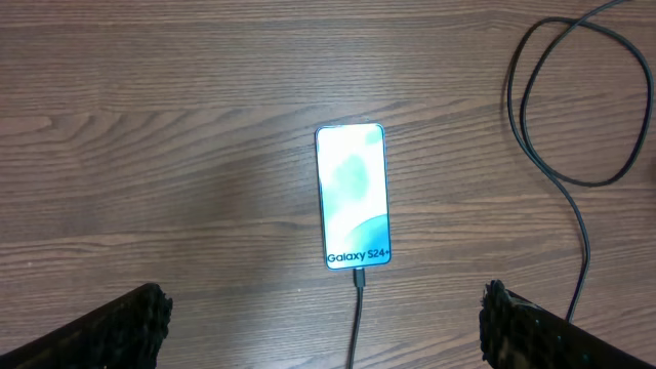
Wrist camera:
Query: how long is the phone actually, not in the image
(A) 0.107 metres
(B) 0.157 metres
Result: B
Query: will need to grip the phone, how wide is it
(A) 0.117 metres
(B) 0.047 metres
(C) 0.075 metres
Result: C
